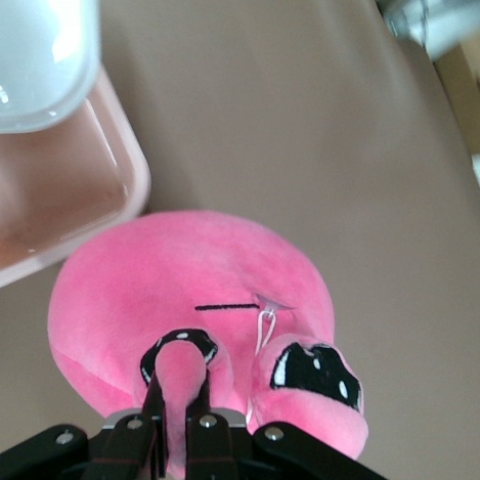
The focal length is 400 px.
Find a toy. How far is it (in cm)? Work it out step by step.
Position in the image: (180, 296)
Edge pixels: (54, 357), (333, 326)
Apparent size = sqrt((333 - 54)^2 + (357 - 326)^2) = 281 px
Actual size: about 14.9 cm
Distance = focal length * actual size / apparent size = 400 * 14.9 / 281 = 21.2 cm
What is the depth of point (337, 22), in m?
0.55
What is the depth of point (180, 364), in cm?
14.7
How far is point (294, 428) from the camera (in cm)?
11.1
